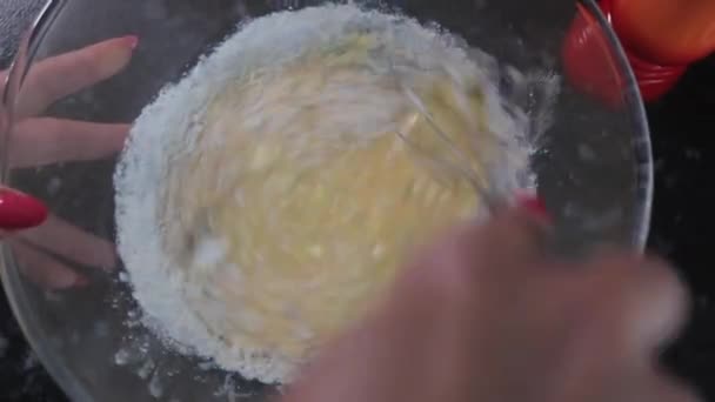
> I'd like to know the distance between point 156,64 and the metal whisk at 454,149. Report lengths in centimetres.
12.7 centimetres
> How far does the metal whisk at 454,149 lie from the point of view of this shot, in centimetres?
55.9 centimetres
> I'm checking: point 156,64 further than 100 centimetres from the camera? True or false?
false
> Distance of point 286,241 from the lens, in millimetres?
563 millimetres
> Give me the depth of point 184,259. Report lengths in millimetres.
555 millimetres
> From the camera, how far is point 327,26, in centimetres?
57.8 centimetres
